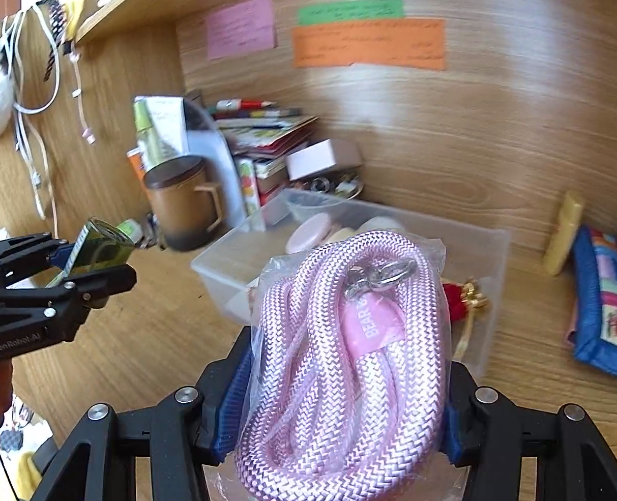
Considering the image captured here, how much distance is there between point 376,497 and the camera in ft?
0.202

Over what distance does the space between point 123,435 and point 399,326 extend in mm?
91

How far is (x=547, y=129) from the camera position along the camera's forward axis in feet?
0.850

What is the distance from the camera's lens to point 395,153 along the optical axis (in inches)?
15.46

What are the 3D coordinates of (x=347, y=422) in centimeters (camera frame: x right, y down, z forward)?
(1.1, 5.0, 8.2)

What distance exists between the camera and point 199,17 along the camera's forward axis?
16.37 inches

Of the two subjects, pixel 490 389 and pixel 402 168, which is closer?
pixel 490 389

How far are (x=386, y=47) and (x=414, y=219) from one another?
218 mm

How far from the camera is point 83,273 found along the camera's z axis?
0.524ft

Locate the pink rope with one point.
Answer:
[344,377]

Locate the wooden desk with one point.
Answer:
(610, 419)

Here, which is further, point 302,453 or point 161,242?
point 161,242

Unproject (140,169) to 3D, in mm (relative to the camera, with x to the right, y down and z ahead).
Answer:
(-299, -142, 487)

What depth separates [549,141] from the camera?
10.42 inches

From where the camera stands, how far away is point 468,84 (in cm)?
29.0

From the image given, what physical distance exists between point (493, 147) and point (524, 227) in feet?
0.374

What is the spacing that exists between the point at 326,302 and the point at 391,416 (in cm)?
4.7

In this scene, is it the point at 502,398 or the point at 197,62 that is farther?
the point at 197,62

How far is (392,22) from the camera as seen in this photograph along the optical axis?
291 millimetres
